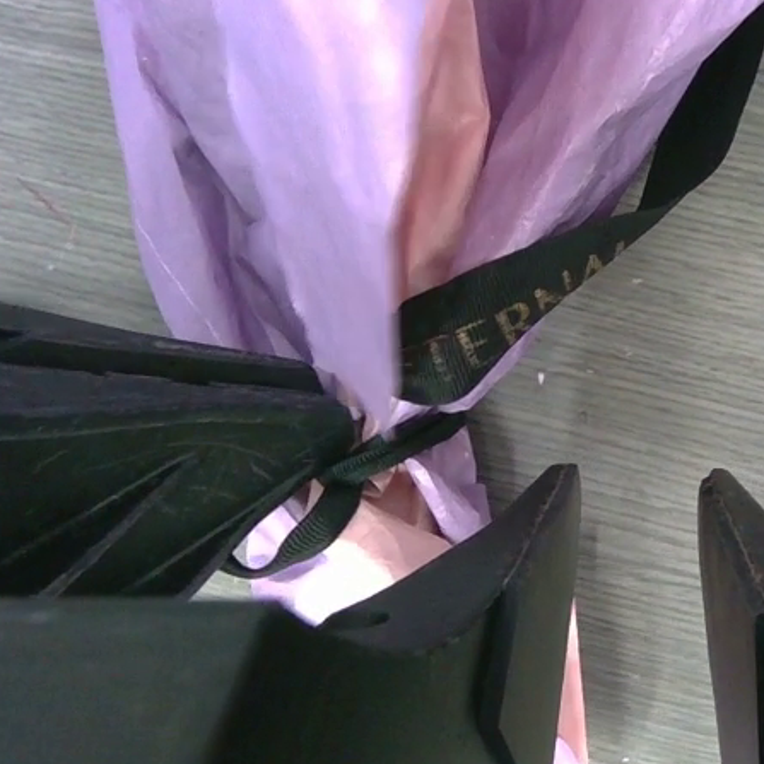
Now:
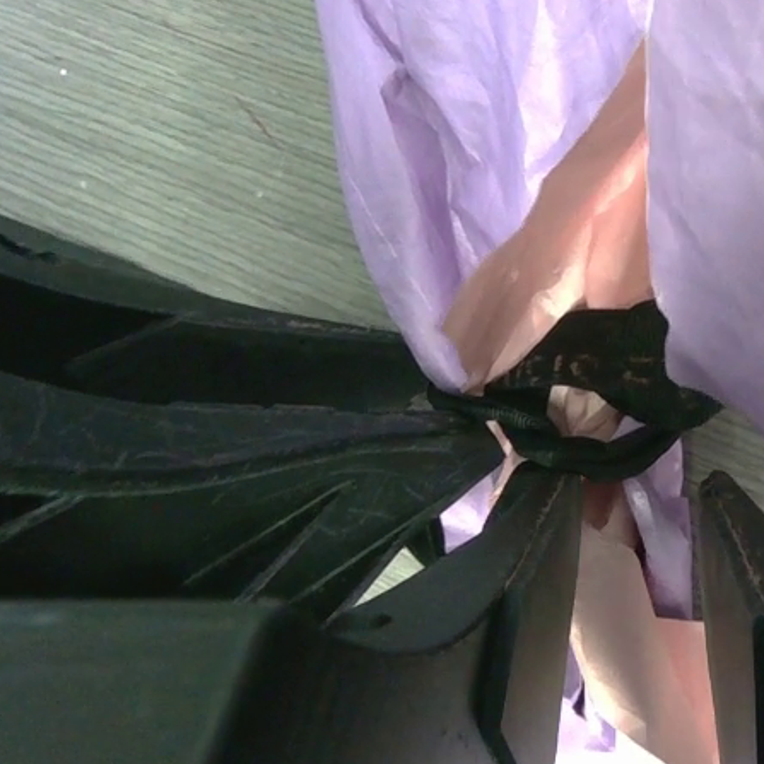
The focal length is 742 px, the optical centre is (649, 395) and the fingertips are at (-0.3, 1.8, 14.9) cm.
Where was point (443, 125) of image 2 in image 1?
[219, 184]
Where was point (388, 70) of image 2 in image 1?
[180, 137]
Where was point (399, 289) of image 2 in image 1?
[191, 327]
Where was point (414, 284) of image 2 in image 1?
[205, 318]
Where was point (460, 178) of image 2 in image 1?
[241, 233]
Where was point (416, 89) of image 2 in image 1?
[203, 158]
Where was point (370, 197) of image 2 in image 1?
[160, 242]
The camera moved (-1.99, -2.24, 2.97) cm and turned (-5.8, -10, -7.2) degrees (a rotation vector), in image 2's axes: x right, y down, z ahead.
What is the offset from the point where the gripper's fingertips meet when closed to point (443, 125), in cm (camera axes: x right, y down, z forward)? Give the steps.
In image 1: (219, 184)
Lens distortion: small
Corrected for the turn = (219, 184) rotated by (5.8, 10, 7.2) degrees = (398, 77)
Shift in y = 77 - 125 = -48 px
Pixels from centre = 77 - 395 = -318 px
Depth = (focal length × move down - pixels from centre × move ahead) / shift = (742 × (-2.24) - (-318) × 2.97) / (-48) = (-1662.08 - (-944.46)) / (-48) = -717.62 / (-48) = 15.0 cm
Right of the camera = (x - centre x) × depth / focal length = (443 - 649) × 15.0 / 742 = -4.2 cm
Down from the camera = (y - centre y) × depth / focal length = (125 - 395) × 15.0 / 742 = -5.5 cm
Offset = (right, down, depth) - fingertips = (-4.2, -5.5, 15.0) - (-0.3, 1.8, 14.9) = (-3.9, -7.3, 0.1) cm
Between the fingers? no
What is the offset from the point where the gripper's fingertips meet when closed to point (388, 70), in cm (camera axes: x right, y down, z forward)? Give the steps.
In image 1: (180, 137)
Lens distortion: small
Corrected for the turn = (180, 137) rotated by (5.8, 10, 7.2) degrees = (367, 29)
Shift in y = 29 - 70 = -41 px
Pixels from centre = 29 - 395 = -366 px
Depth = (focal length × move down - pixels from centre × move ahead) / shift = (742 × (-2.24) - (-366) × 2.97) / (-41) = (-1662.08 - (-1087.02)) / (-41) = -575.06 / (-41) = 14.0 cm
Right of the camera = (x - centre x) × depth / focal length = (388 - 649) × 14.0 / 742 = -4.9 cm
Down from the camera = (y - centre y) × depth / focal length = (70 - 395) × 14.0 / 742 = -6.1 cm
Offset = (right, down, depth) - fingertips = (-4.9, -6.1, 14.0) - (-0.3, 1.8, 14.9) = (-4.6, -7.9, -0.9) cm
Between the fingers? no
